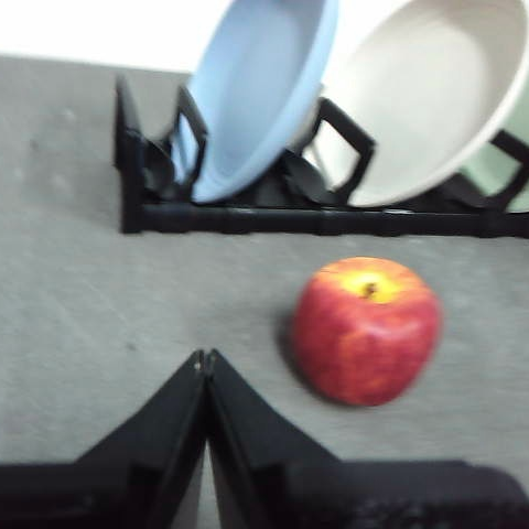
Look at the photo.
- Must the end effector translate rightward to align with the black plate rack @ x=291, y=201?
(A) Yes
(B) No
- (A)
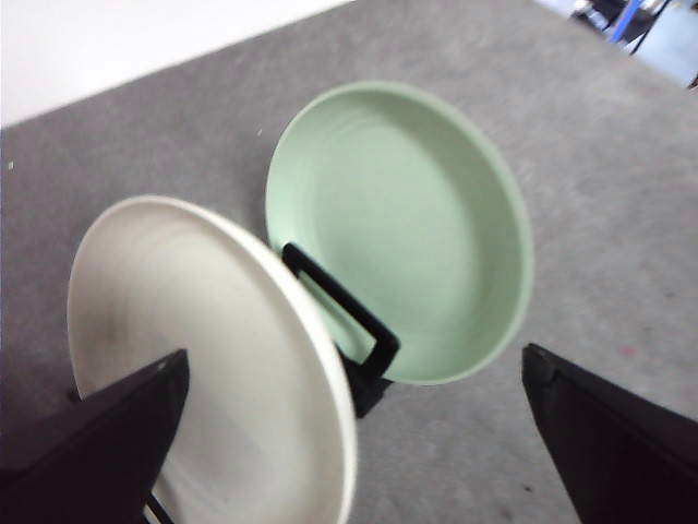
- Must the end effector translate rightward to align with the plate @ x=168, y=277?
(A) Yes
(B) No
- (B)
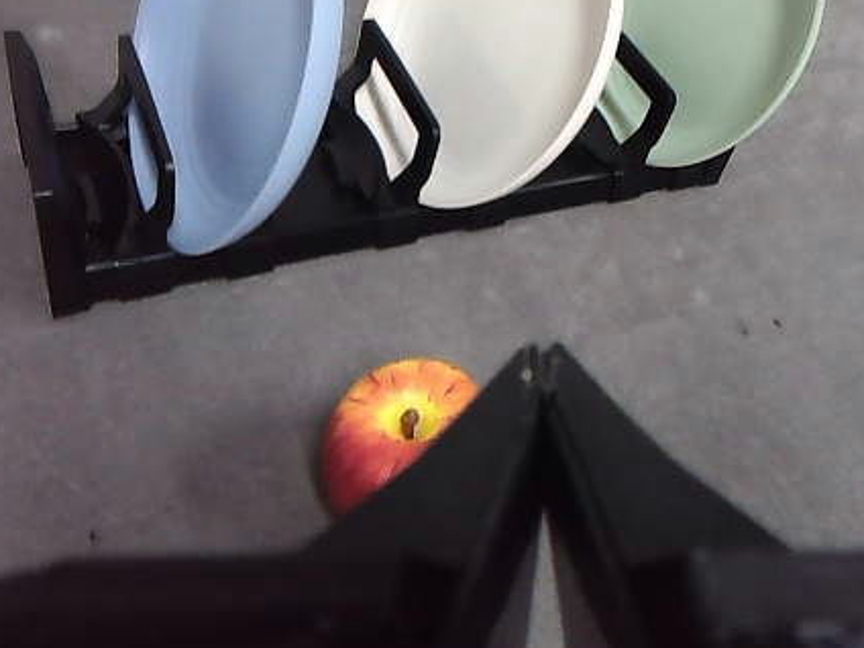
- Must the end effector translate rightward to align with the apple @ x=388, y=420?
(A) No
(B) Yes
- (A)
